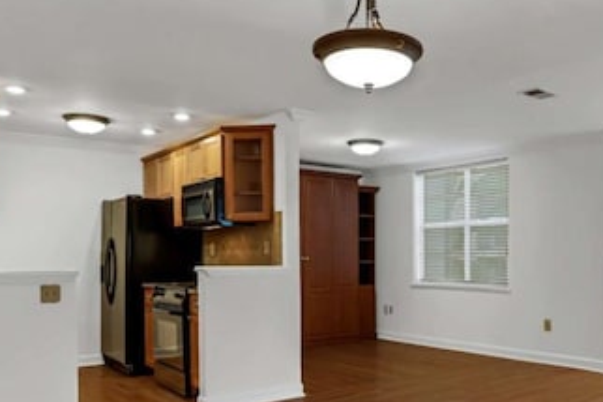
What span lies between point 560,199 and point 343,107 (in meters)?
2.68

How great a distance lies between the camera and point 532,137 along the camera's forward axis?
612cm

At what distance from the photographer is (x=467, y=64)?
3.84 m

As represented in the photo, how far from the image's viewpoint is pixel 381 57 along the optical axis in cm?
222

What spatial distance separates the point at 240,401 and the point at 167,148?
9.48ft

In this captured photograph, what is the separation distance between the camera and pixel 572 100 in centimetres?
460

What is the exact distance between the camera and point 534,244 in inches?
253

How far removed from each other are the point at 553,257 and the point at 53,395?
15.7 ft

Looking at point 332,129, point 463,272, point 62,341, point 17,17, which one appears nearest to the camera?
point 17,17

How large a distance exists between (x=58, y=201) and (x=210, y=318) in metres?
2.84

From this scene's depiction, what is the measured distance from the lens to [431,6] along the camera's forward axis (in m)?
2.98

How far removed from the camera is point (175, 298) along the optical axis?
5.25 meters

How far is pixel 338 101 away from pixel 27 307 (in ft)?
8.55

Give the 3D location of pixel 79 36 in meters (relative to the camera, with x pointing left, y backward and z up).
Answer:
(1.17, -3.71, 0.88)

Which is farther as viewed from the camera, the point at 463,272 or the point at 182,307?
the point at 463,272

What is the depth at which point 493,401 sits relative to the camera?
4.64m

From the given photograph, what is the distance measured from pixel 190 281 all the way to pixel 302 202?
6.68ft

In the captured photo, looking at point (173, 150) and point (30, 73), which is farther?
point (173, 150)

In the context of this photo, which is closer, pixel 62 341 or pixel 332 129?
pixel 62 341

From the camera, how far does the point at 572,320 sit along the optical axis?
590cm

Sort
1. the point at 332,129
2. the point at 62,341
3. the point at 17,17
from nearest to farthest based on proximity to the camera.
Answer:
the point at 17,17
the point at 62,341
the point at 332,129

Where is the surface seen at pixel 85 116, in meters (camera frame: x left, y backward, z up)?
(1.77, -5.65, 0.68)

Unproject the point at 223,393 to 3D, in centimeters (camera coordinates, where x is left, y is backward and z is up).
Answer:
(58, -472, -149)
